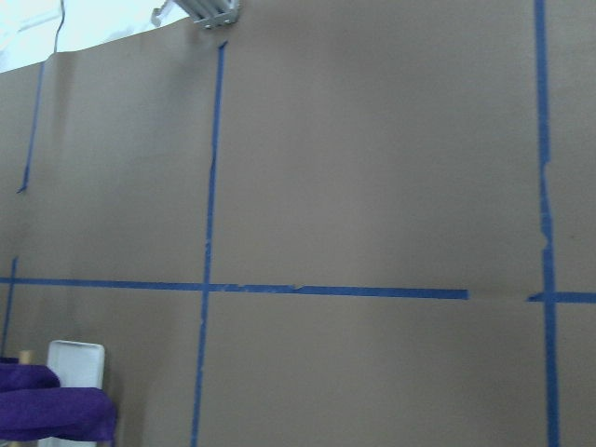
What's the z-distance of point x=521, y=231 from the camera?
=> 42.9cm.
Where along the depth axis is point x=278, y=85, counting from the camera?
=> 57.6cm.
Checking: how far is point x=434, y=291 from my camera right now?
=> 45.3cm.
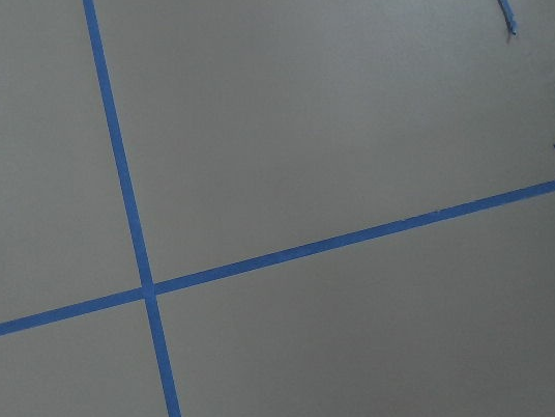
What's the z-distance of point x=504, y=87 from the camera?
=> 47.4cm.
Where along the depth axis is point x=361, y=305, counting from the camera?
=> 42.8cm.
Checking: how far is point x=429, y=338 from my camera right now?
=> 42.8cm.
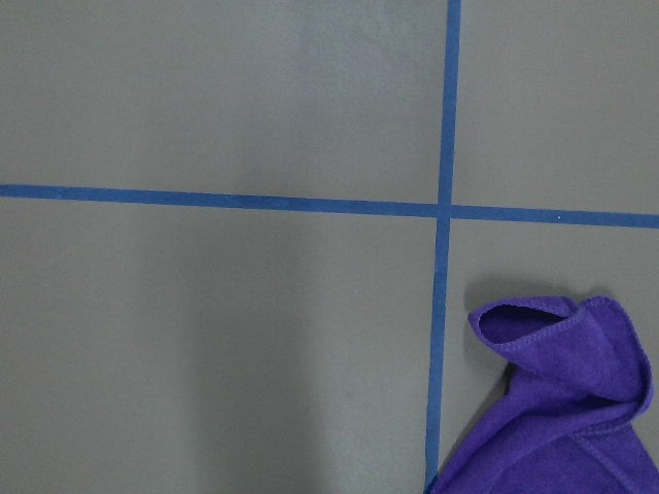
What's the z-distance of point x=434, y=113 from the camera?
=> 35.3cm.
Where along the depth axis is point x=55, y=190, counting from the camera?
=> 36.0cm.
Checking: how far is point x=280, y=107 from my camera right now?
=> 35.6cm.
